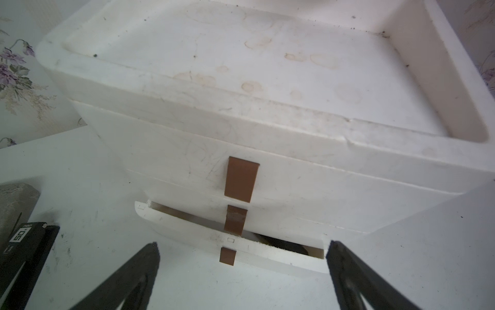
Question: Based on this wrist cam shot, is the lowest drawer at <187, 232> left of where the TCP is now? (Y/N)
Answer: Y

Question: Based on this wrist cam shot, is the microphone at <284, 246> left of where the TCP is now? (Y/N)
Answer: N

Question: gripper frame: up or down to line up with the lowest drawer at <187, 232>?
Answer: down

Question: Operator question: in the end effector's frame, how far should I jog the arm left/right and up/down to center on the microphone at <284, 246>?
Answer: right by 5.0 centimeters / down by 10.8 centimeters

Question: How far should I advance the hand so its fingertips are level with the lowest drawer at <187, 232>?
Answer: 8.8 centimeters

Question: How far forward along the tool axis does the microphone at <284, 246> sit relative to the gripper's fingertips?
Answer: 8.3 centimeters

